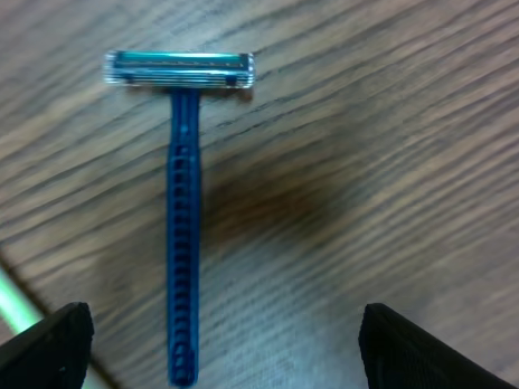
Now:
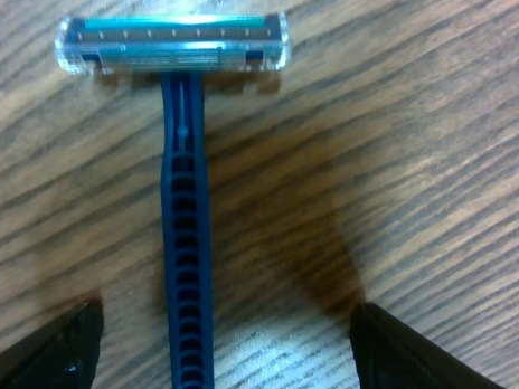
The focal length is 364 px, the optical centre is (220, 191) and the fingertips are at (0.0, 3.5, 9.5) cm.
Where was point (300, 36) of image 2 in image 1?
[266, 67]
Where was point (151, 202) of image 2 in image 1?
[159, 179]
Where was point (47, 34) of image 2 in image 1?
[95, 59]
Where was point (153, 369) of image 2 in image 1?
[154, 308]
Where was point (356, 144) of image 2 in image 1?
[304, 143]
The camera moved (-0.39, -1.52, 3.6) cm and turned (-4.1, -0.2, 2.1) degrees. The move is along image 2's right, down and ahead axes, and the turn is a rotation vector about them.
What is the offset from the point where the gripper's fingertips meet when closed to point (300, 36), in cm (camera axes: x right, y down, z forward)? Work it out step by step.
Match in image 1: (266, 67)
Lens distortion: small
Without the rotation = (266, 67) rotated by (4.1, 0.2, -2.1) degrees = (263, 35)
Parallax in x = 263 − 300 = -37 px
Pixels from centre = 263 − 220 = 43 px
Depth = (focal length × move right − pixels from centre × move ahead) / parallax = (364 × (-0.39) − 43 × 3.6) / (-37) = (-141.96 − 154.8) / (-37) = -296.76 / (-37) = 8.0 cm
Right of the camera = (x − centre x) × depth / focal length = (300 − 220) × 8.0 / 364 = 1.8 cm
Down from the camera = (y − centre y) × depth / focal length = (36 − 191) × 8.0 / 364 = -3.4 cm
From the fingertips = (right, down, depth) − fingertips = (1.8, -3.4, 8.0) − (0.0, 3.5, 9.5) = (1.8, -6.9, -1.5) cm
Would the fingertips close on that exact spot? no
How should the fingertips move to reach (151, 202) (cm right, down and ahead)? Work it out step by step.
Match in image 1: (159, 179)
Lens distortion: small
Without the rotation = (159, 179) rotated by (4.1, 0.2, -2.1) degrees = (159, 155)
Parallax in y = 155 − 202 = -47 px
Pixels from centre = 155 − 191 = -36 px
Depth = (focal length × move down − pixels from centre × move ahead) / parallax = (364 × (-1.52) − (-36) × 3.6) / (-47) = (-553.28 − (-129.6)) / (-47) = -423.68 / (-47) = 9.0 cm
Right of the camera = (x − centre x) × depth / focal length = (151 − 220) × 9.0 / 364 = -1.7 cm
Down from the camera = (y − centre y) × depth / focal length = (202 − 191) × 9.0 / 364 = 0.3 cm
From the fingertips = (right, down, depth) − fingertips = (-1.7, 0.3, 9.0) − (0.0, 3.5, 9.5) = (-1.7, -3.2, -0.5) cm
Would the fingertips close on that exact spot? no
